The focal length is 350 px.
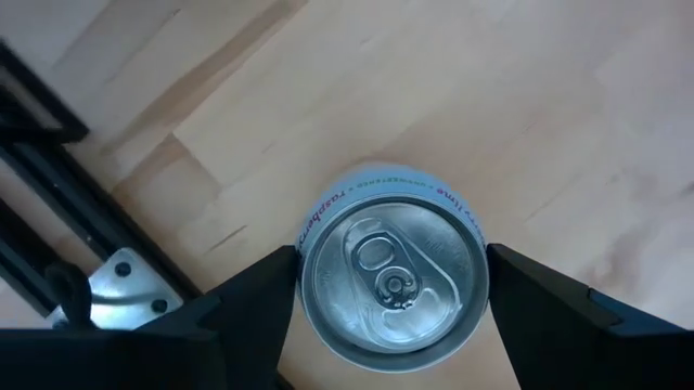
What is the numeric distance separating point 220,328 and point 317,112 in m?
0.164

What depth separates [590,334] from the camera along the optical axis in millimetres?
61

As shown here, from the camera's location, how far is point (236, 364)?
0.213 feet

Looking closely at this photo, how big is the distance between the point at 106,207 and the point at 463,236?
7.94 inches

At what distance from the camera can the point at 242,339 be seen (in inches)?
2.62

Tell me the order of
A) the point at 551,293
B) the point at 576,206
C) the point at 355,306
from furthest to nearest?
the point at 576,206
the point at 355,306
the point at 551,293

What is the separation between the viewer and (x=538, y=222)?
0.219 meters

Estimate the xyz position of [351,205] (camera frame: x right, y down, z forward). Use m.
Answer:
(0.000, 0.002, 0.097)

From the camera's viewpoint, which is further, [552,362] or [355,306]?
[355,306]

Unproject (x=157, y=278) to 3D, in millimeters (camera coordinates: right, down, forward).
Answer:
(-110, 46, 200)

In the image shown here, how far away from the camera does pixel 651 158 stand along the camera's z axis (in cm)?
21.4

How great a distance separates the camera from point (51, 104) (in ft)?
0.658

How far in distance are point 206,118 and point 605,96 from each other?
0.778 feet

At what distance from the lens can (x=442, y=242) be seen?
103 mm

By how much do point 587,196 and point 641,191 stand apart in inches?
1.35

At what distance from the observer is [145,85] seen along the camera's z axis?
202 millimetres

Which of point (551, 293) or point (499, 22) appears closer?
point (551, 293)

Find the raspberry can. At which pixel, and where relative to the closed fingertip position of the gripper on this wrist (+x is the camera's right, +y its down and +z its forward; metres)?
[389, 275], offset (0.002, 0.004, -0.005)
